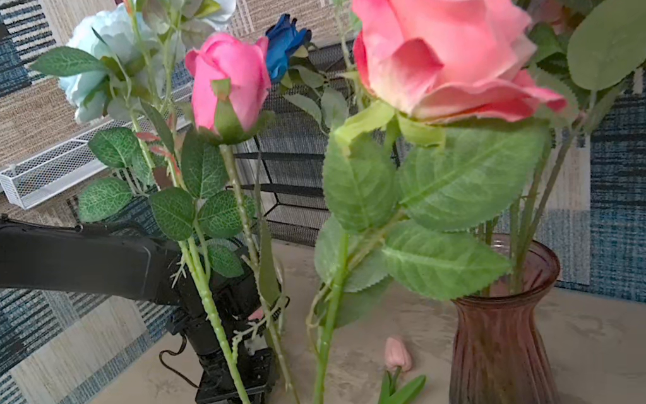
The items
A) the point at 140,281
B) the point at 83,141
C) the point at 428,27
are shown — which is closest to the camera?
the point at 428,27

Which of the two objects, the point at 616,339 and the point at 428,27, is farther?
the point at 616,339

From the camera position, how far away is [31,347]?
2.170ft

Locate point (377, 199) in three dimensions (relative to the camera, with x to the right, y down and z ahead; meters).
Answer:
(0.023, -0.001, 0.220)

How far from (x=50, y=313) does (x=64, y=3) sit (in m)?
0.53

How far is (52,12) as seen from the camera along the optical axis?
26.17 inches

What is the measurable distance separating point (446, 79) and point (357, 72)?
5.3 cm

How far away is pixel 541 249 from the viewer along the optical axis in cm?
43.4

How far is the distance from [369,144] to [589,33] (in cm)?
23.3

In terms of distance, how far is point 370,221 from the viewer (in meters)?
0.22

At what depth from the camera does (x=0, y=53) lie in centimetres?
60.1

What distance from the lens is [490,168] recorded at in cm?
19.8

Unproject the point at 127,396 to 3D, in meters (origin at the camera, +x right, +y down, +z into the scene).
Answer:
(-0.338, 0.318, 0.671)

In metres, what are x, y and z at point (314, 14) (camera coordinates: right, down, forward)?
(-0.023, -0.291, 0.746)

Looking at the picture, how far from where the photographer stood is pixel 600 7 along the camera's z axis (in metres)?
0.35

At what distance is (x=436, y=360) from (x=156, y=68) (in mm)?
528

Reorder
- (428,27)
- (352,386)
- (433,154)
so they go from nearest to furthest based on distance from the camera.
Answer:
(428,27)
(433,154)
(352,386)

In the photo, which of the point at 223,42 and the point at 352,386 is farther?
the point at 352,386

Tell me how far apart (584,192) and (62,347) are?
0.87 m

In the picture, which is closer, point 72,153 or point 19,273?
point 19,273

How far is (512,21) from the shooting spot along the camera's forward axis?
0.18 m

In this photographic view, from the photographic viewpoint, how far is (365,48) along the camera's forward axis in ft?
0.68

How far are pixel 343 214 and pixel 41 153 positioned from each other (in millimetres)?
642
